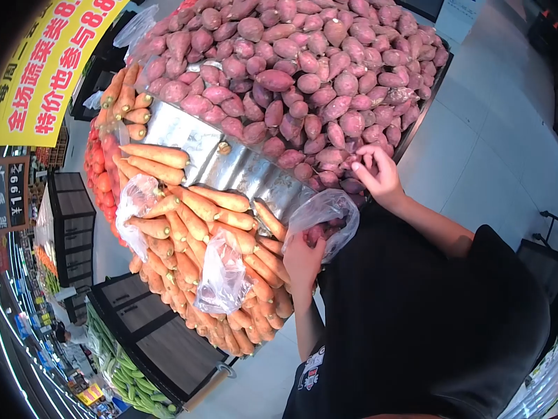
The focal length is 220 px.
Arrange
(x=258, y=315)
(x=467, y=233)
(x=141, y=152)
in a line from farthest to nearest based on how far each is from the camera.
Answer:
(x=258, y=315) > (x=141, y=152) > (x=467, y=233)

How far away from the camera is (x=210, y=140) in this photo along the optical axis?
0.527m

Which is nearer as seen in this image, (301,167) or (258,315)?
(301,167)

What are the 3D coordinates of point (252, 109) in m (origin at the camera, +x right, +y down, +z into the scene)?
(-0.066, -0.239, 0.471)

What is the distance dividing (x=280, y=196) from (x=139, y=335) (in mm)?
1942

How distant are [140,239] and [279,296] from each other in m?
0.447

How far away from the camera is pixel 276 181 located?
61.7 cm

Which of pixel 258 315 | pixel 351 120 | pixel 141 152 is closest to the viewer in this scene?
pixel 351 120

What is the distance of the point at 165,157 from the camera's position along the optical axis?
1.621ft

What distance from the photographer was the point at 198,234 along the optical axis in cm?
53.4

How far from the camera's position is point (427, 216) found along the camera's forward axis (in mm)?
350

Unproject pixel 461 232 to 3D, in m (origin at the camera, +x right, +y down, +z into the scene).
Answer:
(0.361, 0.041, 0.311)

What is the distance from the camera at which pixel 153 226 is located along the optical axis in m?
0.485

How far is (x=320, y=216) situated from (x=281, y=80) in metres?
0.321

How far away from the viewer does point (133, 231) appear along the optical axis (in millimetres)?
500

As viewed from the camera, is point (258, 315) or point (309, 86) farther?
point (258, 315)

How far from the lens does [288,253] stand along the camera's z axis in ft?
1.581

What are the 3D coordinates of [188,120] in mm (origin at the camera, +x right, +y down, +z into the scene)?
(-243, -235, 496)

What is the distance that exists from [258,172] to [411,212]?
0.402m

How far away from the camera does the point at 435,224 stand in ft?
1.112

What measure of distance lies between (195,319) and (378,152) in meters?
0.775

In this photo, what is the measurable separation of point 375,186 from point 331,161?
14.7cm

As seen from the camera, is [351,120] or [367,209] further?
[367,209]
